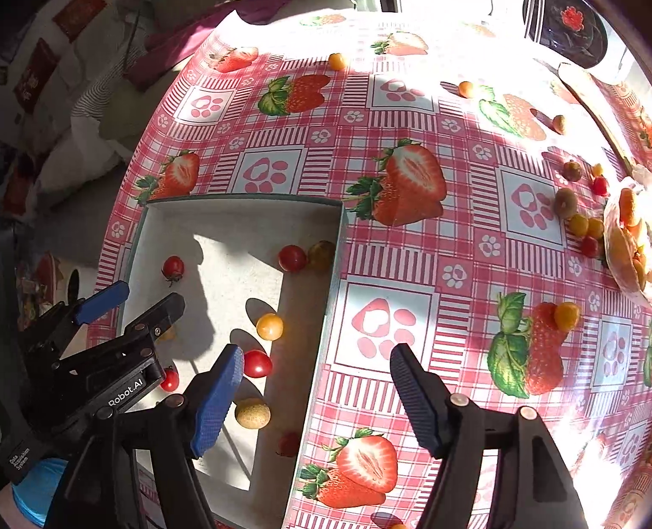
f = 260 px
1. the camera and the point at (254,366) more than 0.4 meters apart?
No
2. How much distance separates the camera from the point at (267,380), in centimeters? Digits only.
19.2
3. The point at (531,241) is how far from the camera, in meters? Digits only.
0.172
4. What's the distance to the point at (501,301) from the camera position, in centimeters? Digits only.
16.9
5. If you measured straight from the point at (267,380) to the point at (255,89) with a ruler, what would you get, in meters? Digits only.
0.347
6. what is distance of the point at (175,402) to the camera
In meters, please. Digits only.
0.067
